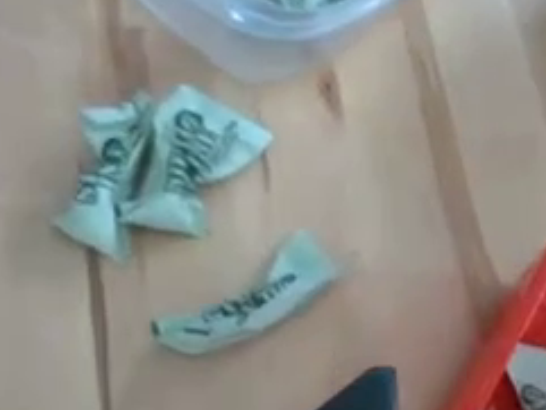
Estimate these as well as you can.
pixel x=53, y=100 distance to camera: 245 mm.
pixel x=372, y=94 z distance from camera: 276 mm.
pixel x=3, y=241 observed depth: 223 mm.
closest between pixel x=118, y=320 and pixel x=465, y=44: Pixel x=118, y=320.
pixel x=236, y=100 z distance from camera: 261 mm.
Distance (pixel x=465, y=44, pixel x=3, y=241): 184 mm.
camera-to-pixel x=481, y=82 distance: 292 mm.
